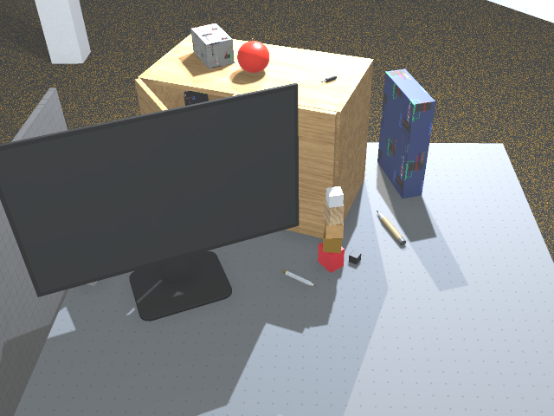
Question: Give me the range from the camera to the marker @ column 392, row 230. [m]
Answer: 1.60 m

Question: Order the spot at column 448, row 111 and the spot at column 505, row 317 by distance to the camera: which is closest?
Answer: The spot at column 505, row 317

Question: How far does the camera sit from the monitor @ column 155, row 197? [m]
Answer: 1.31 m

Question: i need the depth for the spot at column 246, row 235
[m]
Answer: 1.46 m

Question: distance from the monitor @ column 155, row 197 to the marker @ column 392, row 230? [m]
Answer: 0.63 m

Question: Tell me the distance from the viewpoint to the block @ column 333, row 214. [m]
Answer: 1.41 m

